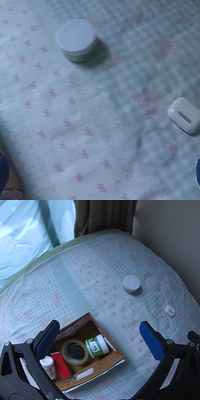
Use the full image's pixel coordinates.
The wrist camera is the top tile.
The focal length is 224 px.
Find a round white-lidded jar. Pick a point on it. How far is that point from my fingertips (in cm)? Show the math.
Where the fingertips would meet: pixel (103, 154), depth ~ 12.9 cm
Round white-lidded jar: pixel (77, 40), depth ~ 37.6 cm
Forward = object depth - fingertip depth = 37.6 - 12.9 = 24.7 cm
Right of the fingertips ~ -4.2 cm
Down from the fingertips ~ -12.6 cm
Distance = sqrt(forward**2 + right**2 + down**2) = sqrt(24.7**2 + (-4.2)**2 + (-12.6)**2) = 28.0 cm
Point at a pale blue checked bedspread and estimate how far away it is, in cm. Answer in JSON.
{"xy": [137, 80], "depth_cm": 38.1}
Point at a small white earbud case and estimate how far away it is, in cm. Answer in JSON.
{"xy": [186, 114], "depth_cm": 33.6}
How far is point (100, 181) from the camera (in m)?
0.327
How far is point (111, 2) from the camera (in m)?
0.444
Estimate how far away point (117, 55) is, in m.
0.401
